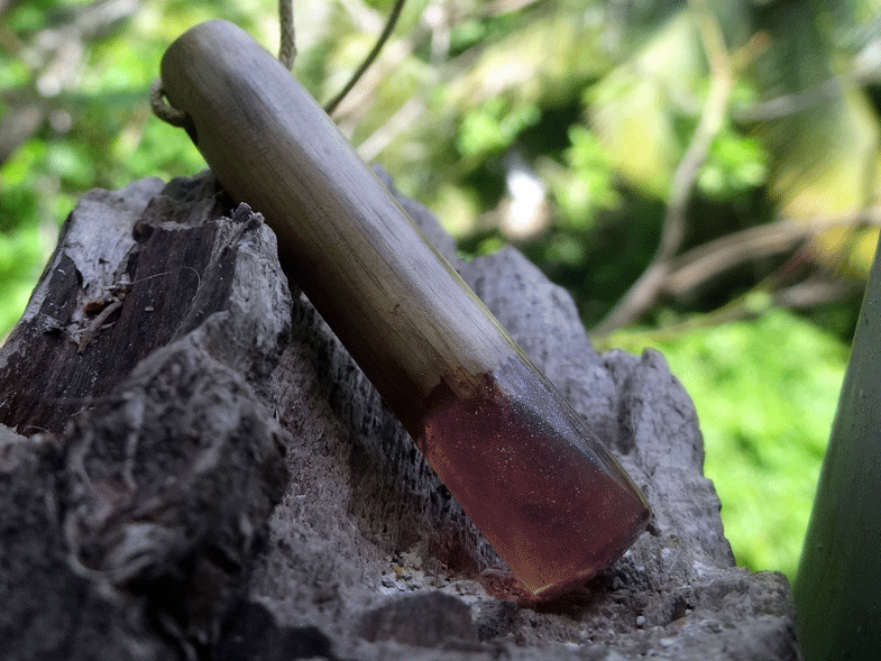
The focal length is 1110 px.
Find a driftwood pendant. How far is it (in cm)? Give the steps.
Position in the image: (409, 317)
Edges: (184, 34), (602, 568)
Apparent size = √((602 − 184)² + (568 − 34)²) = 678 px
Real size ≈ 6.6 cm
Depth = focal length × real size ÷ apparent size = 1110 × 6.6 ÷ 678 = 10.8 cm
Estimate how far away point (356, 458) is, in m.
0.118
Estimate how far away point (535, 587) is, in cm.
10.4
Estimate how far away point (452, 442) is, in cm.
10.7
